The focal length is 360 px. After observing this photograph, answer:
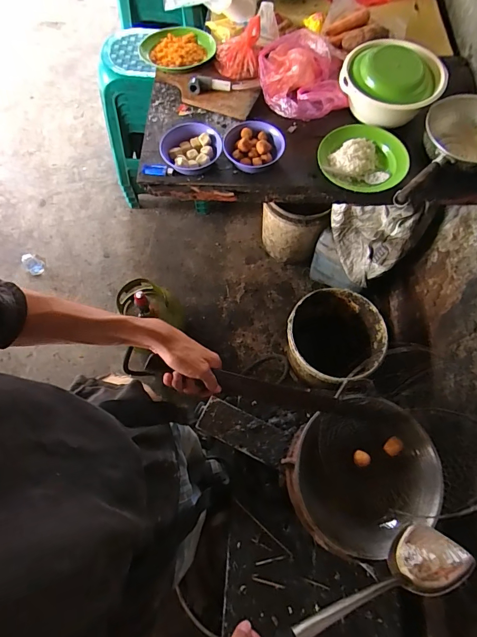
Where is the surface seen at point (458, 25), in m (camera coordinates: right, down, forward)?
(0.696, -0.926, 1.152)

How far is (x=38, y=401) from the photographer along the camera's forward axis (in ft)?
1.034

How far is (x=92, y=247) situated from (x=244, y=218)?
0.738 metres

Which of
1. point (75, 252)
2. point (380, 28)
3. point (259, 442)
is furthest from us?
point (75, 252)

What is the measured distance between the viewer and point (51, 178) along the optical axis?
189.9cm

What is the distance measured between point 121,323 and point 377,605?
0.830 metres

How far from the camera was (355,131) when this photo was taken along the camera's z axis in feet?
3.053

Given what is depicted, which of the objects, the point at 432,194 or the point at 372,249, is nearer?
the point at 432,194

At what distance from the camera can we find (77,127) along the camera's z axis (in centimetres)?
205.7

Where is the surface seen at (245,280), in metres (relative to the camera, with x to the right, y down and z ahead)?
(0.033, -0.173, 1.668)

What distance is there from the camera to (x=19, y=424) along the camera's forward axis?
0.921ft

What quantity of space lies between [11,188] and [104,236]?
1.845 feet

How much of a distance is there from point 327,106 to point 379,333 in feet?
2.282

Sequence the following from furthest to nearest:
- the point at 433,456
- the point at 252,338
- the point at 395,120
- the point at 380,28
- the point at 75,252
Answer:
the point at 75,252
the point at 252,338
the point at 380,28
the point at 395,120
the point at 433,456

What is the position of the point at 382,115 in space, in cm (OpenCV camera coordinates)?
(36.7, -51.5, 92.7)

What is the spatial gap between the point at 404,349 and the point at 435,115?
2.831 feet

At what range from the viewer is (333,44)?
1.082 m

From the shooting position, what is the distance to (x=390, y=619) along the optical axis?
78.7cm

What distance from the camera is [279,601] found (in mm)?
797

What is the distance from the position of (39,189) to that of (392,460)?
1951 millimetres

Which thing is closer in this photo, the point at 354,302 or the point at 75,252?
the point at 354,302

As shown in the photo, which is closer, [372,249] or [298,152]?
[298,152]

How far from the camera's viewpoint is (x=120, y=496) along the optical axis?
1.103ft
